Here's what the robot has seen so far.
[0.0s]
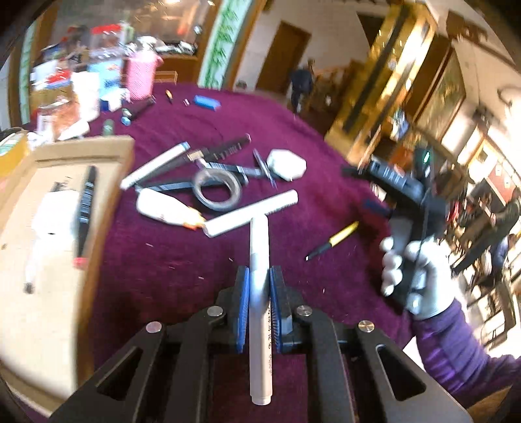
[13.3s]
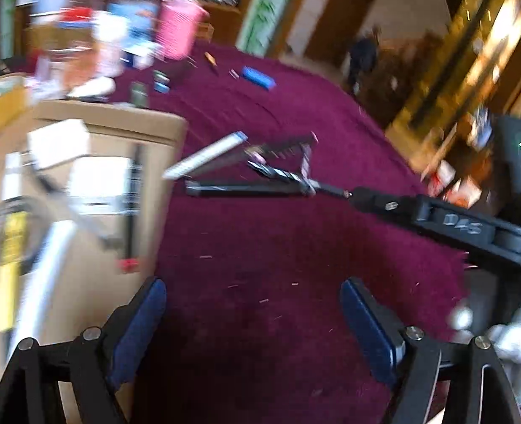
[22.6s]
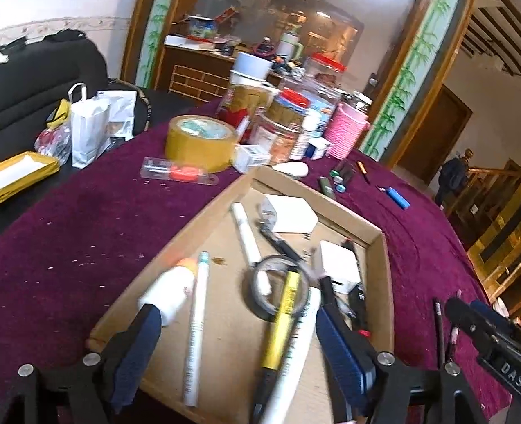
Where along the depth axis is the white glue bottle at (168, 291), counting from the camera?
16.7cm
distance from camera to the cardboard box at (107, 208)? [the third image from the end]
15.2cm
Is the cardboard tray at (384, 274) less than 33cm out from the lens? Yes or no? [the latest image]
yes
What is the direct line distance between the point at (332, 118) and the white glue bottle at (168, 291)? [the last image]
57.8cm
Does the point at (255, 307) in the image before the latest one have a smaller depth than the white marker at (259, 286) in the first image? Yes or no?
no
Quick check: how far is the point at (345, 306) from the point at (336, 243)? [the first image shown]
8.8cm
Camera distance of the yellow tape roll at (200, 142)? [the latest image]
32.7cm
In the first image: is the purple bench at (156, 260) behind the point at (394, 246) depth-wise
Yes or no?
no
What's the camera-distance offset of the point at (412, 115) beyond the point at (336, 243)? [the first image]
176.6cm
